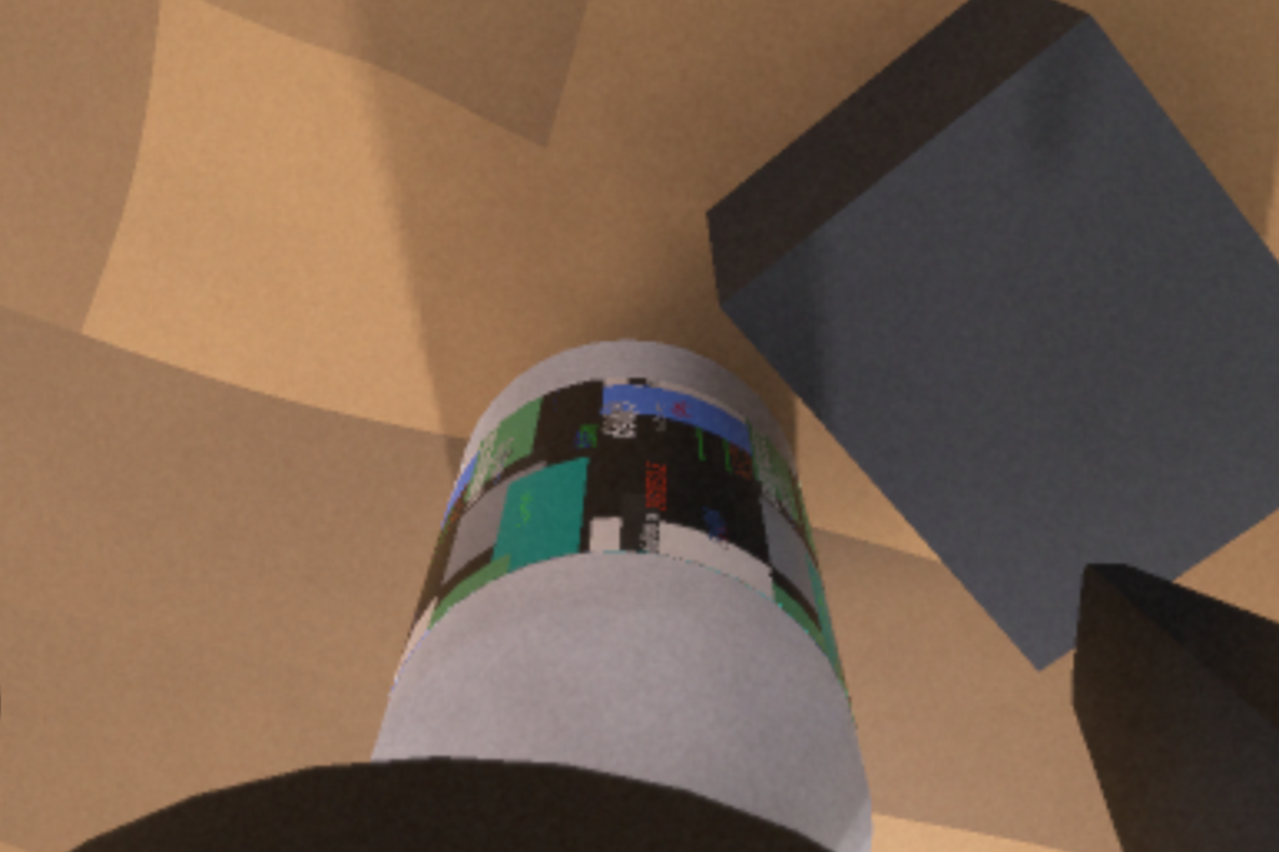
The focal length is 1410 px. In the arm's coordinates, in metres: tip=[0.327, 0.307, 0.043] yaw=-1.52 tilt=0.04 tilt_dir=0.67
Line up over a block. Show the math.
Block: at (1035, 316)
Spot straight below the gripper: (537, 602)
Offset right in the picture ~ 0.055 m
Offset up in the picture ~ 0.023 m
Picture right, in the arm's axes = (cos(yaw), sin(yaw)) = (cos(-1.52), sin(-1.52)) = (0.051, -0.999)
Picture up, in the arm's axes = (-sin(yaw), cos(yaw)) = (0.999, 0.051)
Move = offset right * picture right + offset up * picture up = 0.055 * (0.051, -0.999) + 0.023 * (0.999, 0.051) = (0.026, -0.054) m
New position = tip + move = (0.327, 0.307) + (0.026, -0.054) = (0.353, 0.253) m
Length of the move = sqrt(0.026**2 + (-0.054)**2) = 0.060 m
Lined up to begin with (within 0.02 m)? 0.060 >= 0.02, so no
